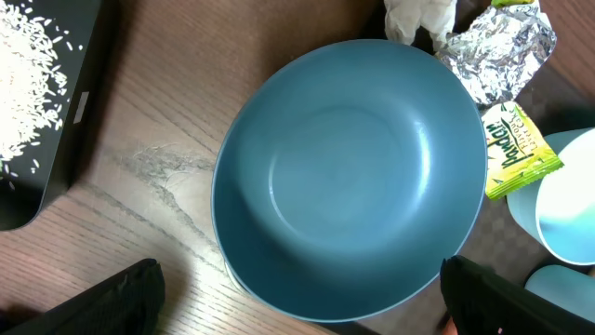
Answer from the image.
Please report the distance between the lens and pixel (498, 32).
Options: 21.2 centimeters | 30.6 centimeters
21.2 centimeters
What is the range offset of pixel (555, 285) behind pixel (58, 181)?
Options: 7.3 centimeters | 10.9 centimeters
7.3 centimeters
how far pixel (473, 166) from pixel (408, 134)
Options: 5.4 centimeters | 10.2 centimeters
5.4 centimeters
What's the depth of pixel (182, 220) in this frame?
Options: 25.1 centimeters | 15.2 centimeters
25.1 centimeters
